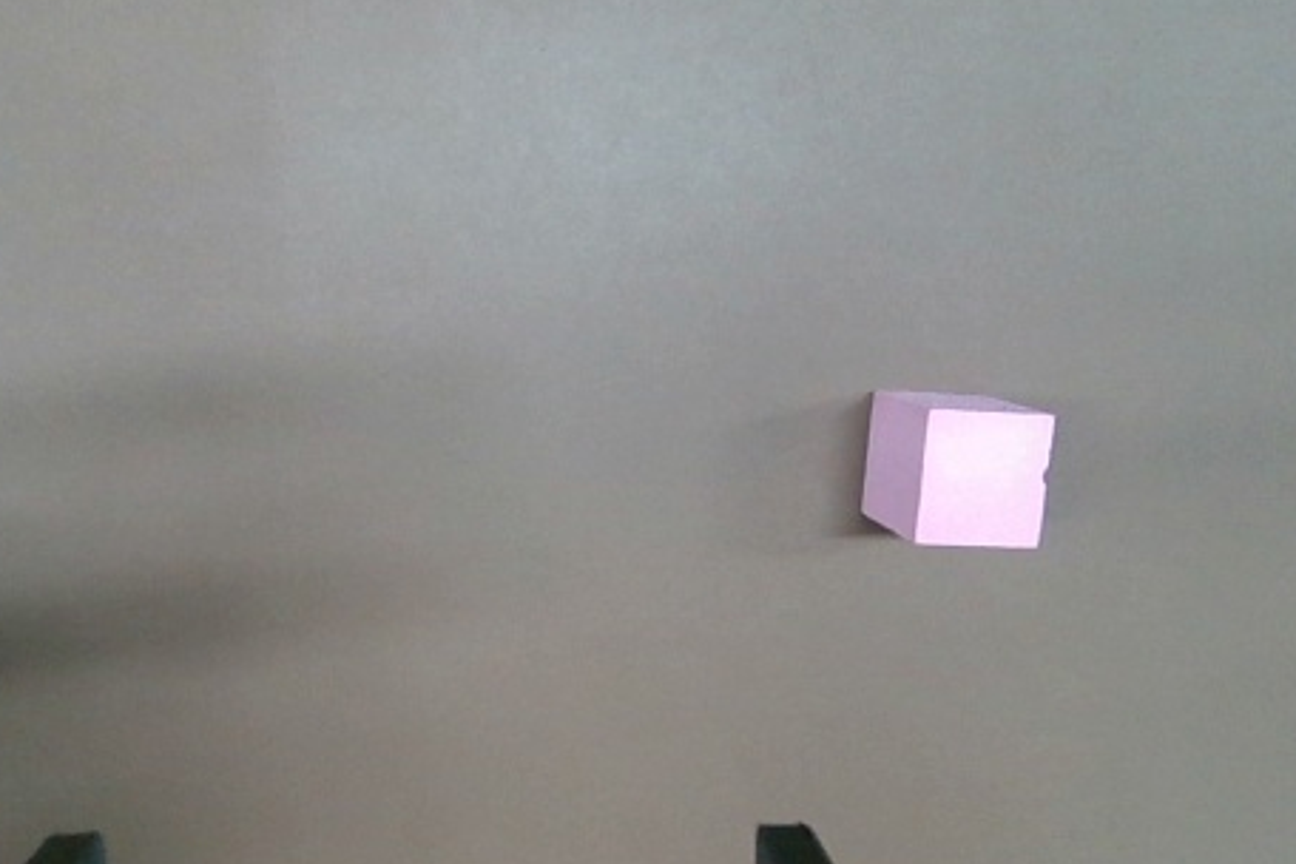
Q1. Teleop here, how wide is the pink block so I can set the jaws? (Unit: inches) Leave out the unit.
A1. 3.0

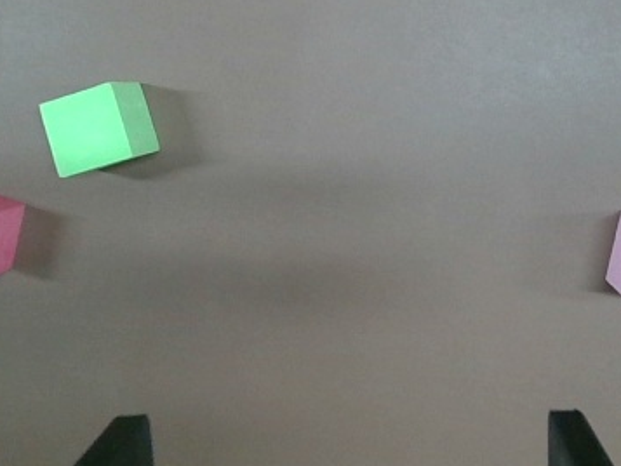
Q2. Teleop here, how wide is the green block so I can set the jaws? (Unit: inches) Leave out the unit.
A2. 3.0

